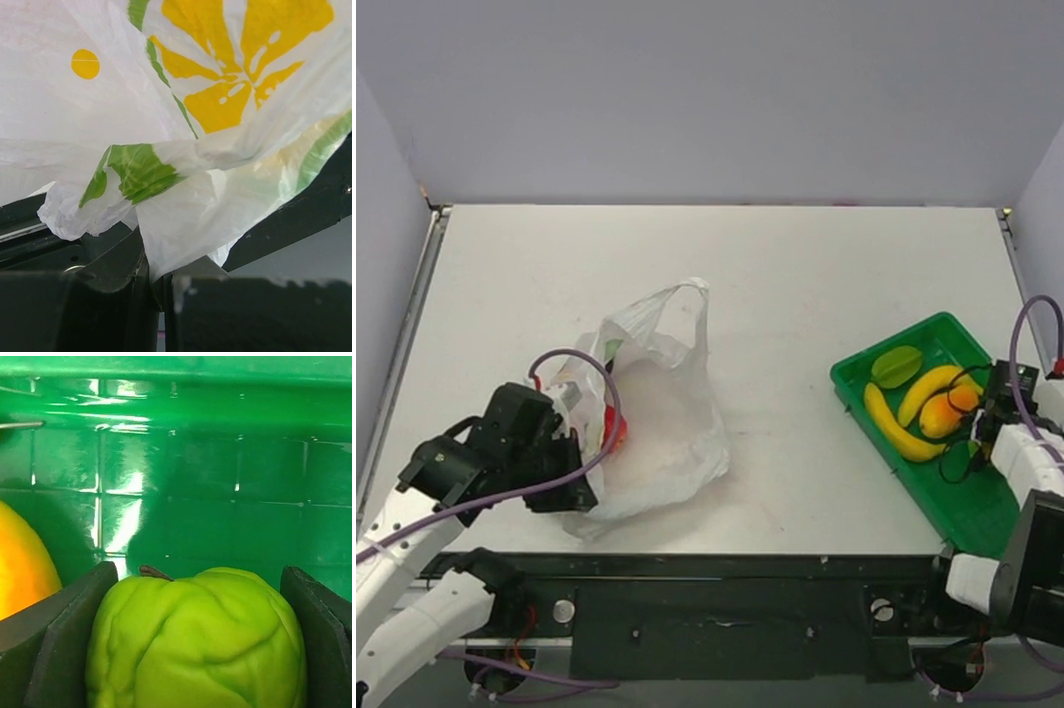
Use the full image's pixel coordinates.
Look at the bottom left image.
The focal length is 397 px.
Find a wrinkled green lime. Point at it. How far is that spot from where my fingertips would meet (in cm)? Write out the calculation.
Where the fingertips would meet: pixel (198, 571), depth: about 14.9 cm
Wrinkled green lime: pixel (197, 656), depth: about 8.7 cm
Forward = object depth - fingertip depth = 8.7 - 14.9 = -6.2 cm
Right of the fingertips: about 0.1 cm
Down from the fingertips: about 1.1 cm
Straight-line distance = sqrt(forward^2 + right^2 + down^2) = sqrt((-6.2)^2 + 0.1^2 + 1.1^2) = 6.3 cm
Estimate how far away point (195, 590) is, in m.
0.10
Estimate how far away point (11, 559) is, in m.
0.13
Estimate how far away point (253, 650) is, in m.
0.09
